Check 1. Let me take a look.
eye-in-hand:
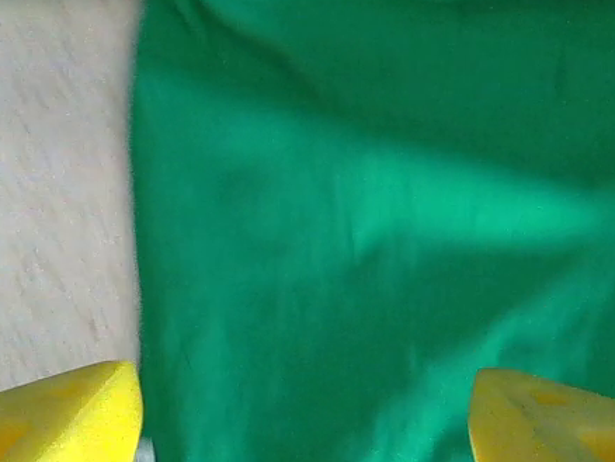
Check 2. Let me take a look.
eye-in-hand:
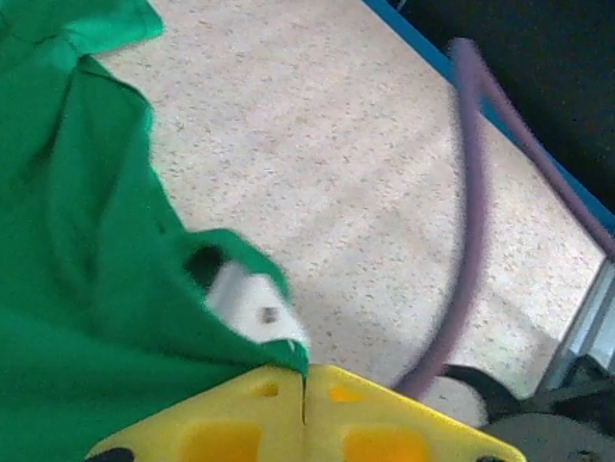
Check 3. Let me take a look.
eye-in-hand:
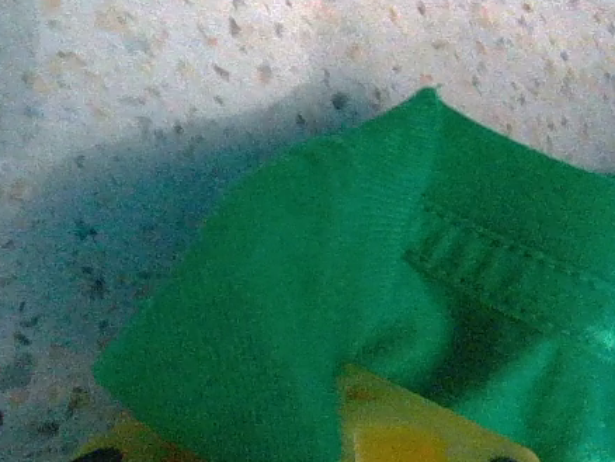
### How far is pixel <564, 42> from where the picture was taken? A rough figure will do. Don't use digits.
Five inches

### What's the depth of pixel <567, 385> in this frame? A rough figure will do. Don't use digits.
Four inches

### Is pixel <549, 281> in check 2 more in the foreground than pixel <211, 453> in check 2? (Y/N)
N

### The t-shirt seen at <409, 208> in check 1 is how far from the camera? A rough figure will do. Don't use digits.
Eleven inches

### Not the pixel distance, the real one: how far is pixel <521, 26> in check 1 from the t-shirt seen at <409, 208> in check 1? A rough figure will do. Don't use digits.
Five inches

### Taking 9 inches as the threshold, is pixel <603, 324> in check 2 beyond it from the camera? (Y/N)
Y

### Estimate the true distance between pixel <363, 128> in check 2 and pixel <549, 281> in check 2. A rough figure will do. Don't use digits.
Nine inches

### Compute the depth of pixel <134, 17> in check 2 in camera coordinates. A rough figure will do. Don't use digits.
Eighteen inches

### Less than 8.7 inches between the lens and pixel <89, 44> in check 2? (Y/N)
N

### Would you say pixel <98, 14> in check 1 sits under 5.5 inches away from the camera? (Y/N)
N

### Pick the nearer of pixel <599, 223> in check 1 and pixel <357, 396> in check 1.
Pixel <357, 396> in check 1

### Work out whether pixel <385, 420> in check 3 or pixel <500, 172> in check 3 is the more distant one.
Pixel <500, 172> in check 3

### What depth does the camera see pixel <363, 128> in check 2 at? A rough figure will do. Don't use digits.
Twenty-one inches

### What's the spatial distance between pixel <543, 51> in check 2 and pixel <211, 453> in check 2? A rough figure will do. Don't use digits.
Twenty-four inches

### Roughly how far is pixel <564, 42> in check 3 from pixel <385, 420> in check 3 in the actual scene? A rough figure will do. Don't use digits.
Four inches

